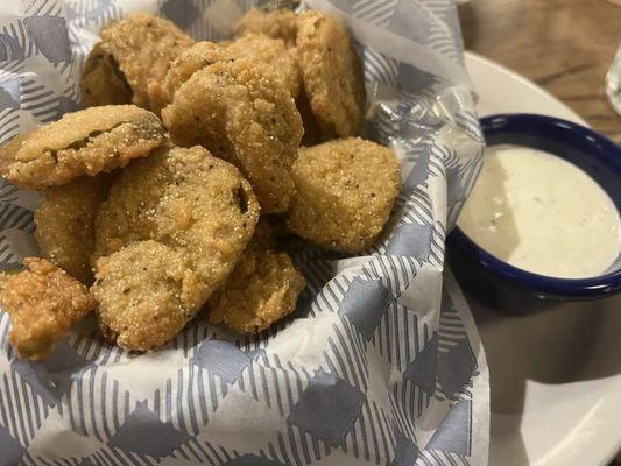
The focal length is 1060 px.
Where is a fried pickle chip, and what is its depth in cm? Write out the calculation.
Pixel: (168, 242)
Opposite edges: (117, 343), (212, 156)
Size in the image = sqrt((212 - 117)^2 + (343 - 156)^2) = 210 px
True size ≈ 5.5 cm
Distance from the camera = focal length * true size / size in the image = 1060 * 5.5 / 210 = 27.8 cm
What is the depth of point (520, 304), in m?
0.344
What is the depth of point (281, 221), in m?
0.313
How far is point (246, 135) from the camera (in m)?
0.285
